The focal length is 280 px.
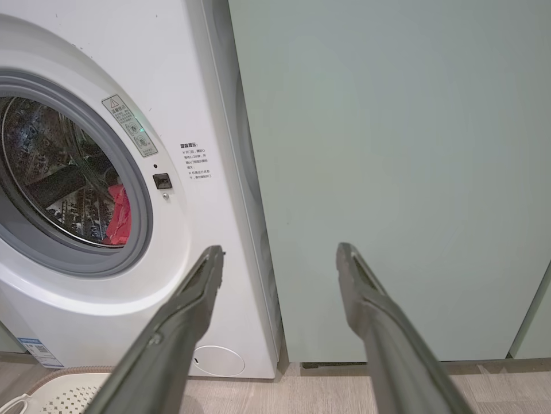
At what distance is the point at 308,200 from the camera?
374 millimetres

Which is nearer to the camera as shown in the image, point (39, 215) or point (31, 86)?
point (31, 86)

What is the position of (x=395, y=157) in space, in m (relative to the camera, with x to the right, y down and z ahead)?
(0.145, -0.059, 0.338)

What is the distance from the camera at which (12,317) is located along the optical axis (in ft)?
1.903

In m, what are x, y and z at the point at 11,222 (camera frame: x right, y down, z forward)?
(-0.468, 0.027, 0.484)

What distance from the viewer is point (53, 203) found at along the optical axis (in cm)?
60.0

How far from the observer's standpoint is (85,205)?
652mm

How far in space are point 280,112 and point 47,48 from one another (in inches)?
11.02

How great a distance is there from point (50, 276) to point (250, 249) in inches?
15.78

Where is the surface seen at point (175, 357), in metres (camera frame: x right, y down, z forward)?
(-0.023, 0.035, 0.065)

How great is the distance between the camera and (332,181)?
1.176 ft

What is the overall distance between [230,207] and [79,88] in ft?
0.773

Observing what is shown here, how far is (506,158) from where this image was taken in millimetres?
327

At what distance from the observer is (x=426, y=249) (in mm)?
397

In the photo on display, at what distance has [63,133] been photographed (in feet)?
2.148

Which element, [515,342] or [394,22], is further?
[515,342]

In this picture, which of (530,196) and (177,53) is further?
(530,196)

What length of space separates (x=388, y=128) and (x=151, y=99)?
0.273m

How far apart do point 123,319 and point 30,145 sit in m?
0.444

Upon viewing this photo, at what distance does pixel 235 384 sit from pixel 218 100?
0.586 m

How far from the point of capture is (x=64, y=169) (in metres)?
0.663

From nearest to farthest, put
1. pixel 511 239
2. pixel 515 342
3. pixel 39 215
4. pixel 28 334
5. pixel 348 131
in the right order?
pixel 348 131 < pixel 511 239 < pixel 515 342 < pixel 39 215 < pixel 28 334

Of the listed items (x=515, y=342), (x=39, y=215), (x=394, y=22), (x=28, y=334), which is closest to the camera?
(x=394, y=22)
